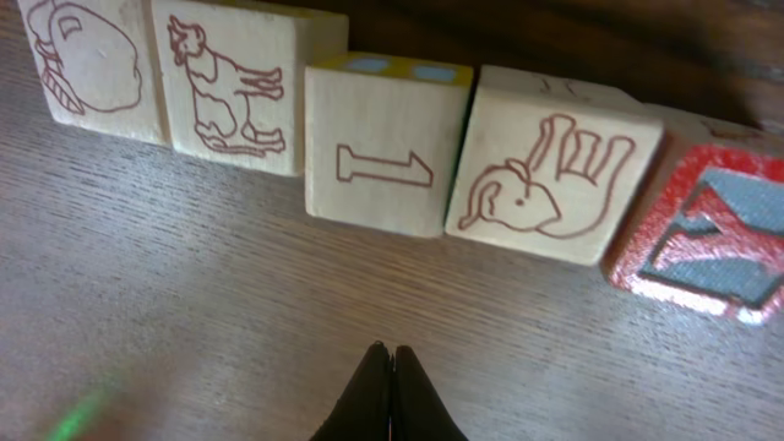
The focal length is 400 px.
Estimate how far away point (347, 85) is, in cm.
7.1
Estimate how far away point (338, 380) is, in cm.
15.5
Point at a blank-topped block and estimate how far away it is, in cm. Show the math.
Position in the image: (561, 139)
Opposite edges: (464, 146), (636, 185)
Apparent size = √((636 - 464)² + (185 - 146)²) = 176 px
True size ≈ 3.0 cm
Distance = focal length · true size / apparent size = 400 · 3.0 / 176 = 6.8 cm
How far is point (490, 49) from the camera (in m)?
0.09
